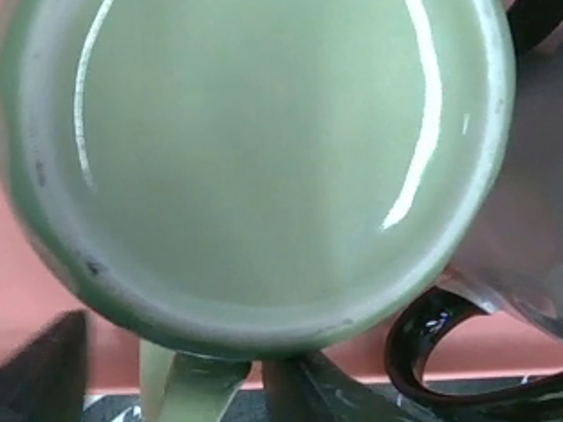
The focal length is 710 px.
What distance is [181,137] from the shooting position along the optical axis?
9.7 centimetres

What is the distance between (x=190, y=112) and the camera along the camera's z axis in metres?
0.097

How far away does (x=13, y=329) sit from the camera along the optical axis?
18.3 cm

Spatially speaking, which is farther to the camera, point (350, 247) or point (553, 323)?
point (553, 323)

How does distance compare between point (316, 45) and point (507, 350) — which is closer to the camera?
point (316, 45)

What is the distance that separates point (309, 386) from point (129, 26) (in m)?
0.057

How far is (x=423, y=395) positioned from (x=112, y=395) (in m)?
0.087

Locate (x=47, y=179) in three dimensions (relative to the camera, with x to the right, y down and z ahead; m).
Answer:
(-0.032, -0.004, 0.094)

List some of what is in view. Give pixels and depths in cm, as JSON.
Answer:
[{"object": "green handle", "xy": [190, 397], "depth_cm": 13.5}, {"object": "green mug", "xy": [248, 74], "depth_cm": 9.8}]

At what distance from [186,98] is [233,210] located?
0.057 feet

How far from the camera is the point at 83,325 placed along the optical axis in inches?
5.23

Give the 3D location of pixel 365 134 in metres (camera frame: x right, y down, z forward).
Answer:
(0.012, -0.011, 0.105)

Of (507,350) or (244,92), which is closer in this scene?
(244,92)

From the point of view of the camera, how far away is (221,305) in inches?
4.11

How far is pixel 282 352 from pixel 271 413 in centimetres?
2.1

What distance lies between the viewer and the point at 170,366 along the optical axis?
12.6 cm

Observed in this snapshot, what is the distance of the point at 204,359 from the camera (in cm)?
12.0

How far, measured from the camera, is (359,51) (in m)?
0.102
